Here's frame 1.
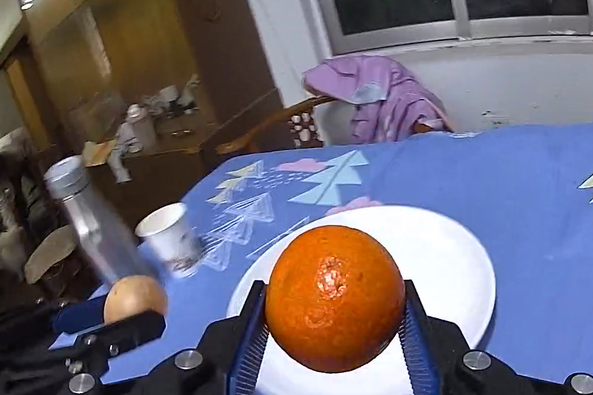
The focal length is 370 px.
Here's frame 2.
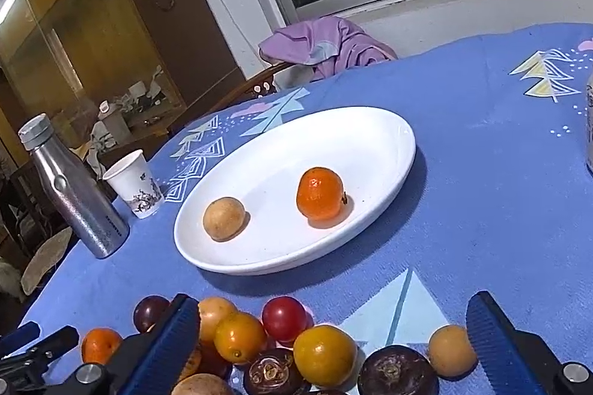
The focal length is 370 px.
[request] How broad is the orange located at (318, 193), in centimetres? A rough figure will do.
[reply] Just about 4 cm.
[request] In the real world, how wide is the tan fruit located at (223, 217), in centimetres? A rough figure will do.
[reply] That'd be about 5 cm.
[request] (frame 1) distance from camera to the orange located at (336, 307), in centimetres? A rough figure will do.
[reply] 10 cm, roughly.
